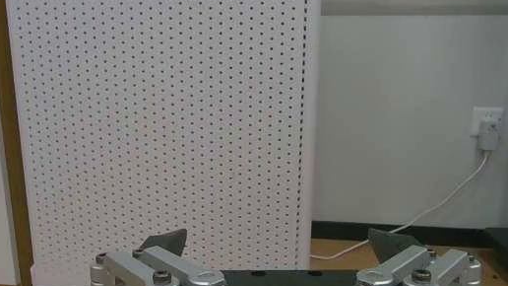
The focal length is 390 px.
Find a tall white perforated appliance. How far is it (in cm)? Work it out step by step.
Location: (163, 23)
Endpoints: (18, 107), (313, 107)
Apparent size = 313 - 18 = 295 px
Actual size ≈ 53.9 cm
Distance = focal length × actual size / apparent size = 390 × 53.9 / 295 = 71.3 cm
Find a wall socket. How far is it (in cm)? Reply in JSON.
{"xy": [491, 114], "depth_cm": 111.0}
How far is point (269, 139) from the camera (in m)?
0.671
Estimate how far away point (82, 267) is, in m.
0.760
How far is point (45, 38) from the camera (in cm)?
67.7
